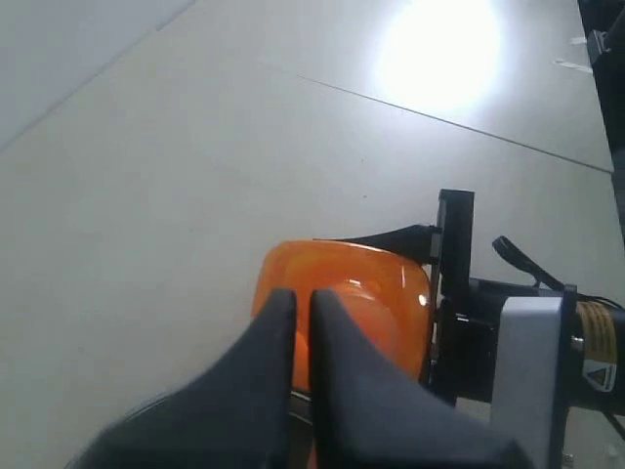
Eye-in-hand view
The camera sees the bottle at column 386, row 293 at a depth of 248 millimeters.
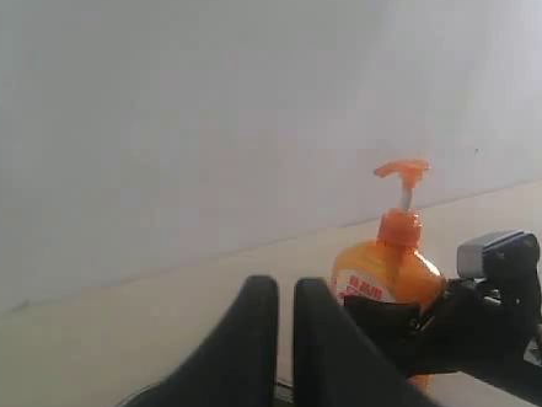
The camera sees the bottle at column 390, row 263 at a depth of 509 millimeters.
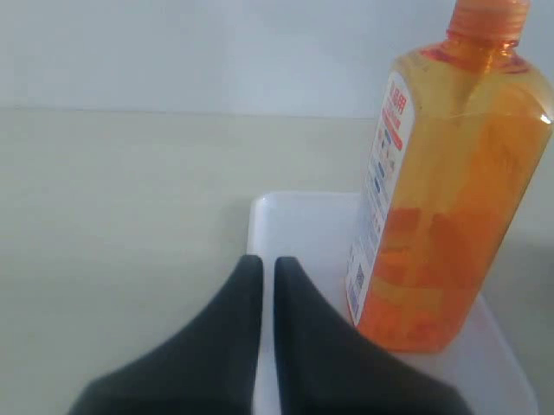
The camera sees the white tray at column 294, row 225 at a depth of 463 millimeters.
